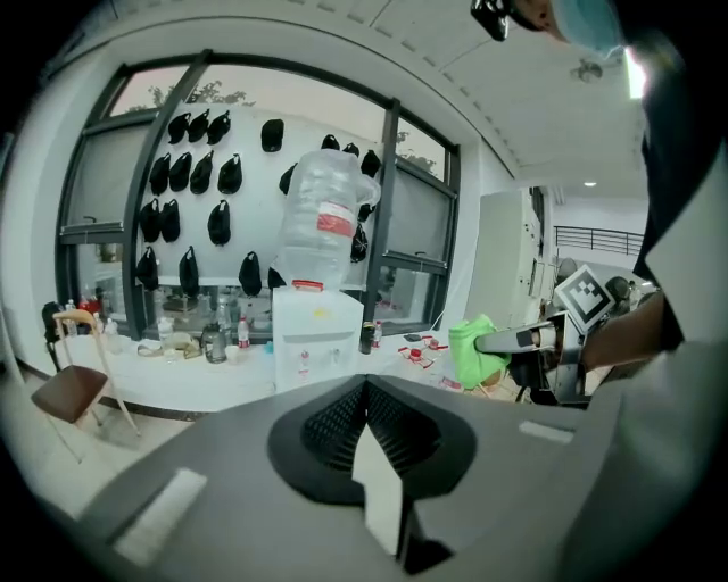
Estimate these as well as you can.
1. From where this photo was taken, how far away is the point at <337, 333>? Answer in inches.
21.9 in
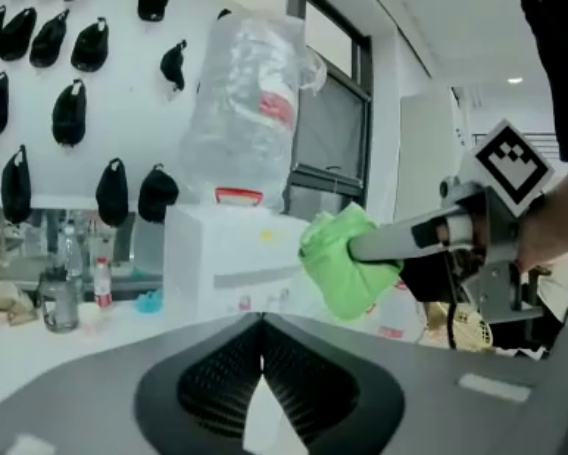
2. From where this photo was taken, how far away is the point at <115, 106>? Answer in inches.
26.6 in
